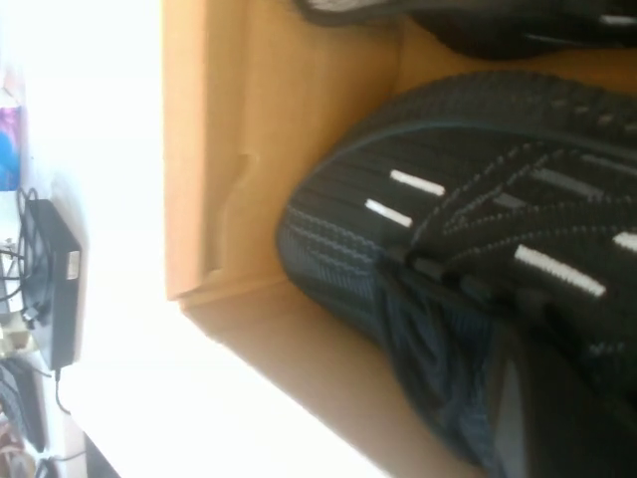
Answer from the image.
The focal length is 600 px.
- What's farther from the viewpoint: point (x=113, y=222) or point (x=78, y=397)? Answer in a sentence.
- The farther one is point (x=78, y=397).
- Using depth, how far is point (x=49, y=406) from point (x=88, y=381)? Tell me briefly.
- Somewhere around 19.9 cm.
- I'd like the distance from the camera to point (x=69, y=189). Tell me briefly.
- About 68.8 cm.
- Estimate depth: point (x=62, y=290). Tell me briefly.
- Looks like 67.2 cm.
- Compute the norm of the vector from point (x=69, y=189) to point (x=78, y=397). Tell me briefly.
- Just about 27.4 cm.
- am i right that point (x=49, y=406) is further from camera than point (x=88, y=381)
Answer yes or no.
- yes
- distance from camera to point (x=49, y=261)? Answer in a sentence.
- It's roughly 65.5 cm from the lens.
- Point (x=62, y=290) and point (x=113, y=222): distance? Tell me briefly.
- 12.6 cm
